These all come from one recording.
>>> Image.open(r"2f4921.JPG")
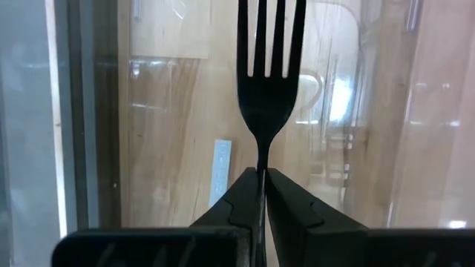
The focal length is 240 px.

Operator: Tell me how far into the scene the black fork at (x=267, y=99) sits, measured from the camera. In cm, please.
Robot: 9.6 centimeters
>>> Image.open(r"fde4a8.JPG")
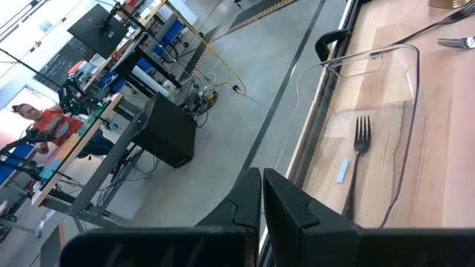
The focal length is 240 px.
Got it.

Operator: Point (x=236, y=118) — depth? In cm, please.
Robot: 234.9 centimeters
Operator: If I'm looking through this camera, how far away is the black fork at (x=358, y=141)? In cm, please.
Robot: 37.6 centimeters
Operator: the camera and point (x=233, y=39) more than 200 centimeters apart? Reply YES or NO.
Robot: YES
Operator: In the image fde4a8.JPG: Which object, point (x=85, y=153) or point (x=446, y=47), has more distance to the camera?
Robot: Point (x=85, y=153)
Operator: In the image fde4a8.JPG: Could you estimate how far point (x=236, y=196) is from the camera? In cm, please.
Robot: 7.6 centimeters
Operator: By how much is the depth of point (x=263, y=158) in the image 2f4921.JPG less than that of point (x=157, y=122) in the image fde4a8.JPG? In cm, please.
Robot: 214.9 centimeters
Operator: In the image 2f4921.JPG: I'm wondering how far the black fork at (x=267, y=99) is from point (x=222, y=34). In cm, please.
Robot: 5.2 centimeters
